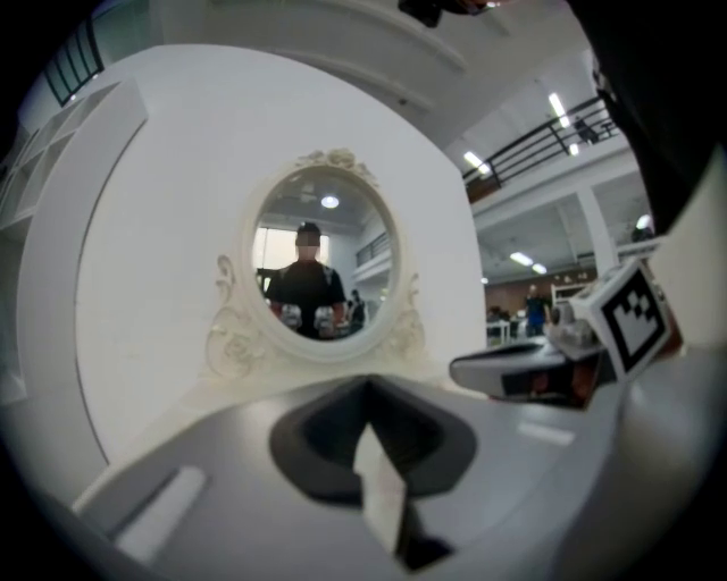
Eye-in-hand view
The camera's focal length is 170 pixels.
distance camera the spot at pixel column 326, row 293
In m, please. I'd estimate 0.491 m.
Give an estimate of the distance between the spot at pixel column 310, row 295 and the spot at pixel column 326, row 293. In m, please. 0.047 m
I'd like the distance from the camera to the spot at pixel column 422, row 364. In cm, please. Close to 55.1 cm.
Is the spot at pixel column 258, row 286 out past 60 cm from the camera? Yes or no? No
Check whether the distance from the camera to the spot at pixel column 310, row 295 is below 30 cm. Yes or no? No
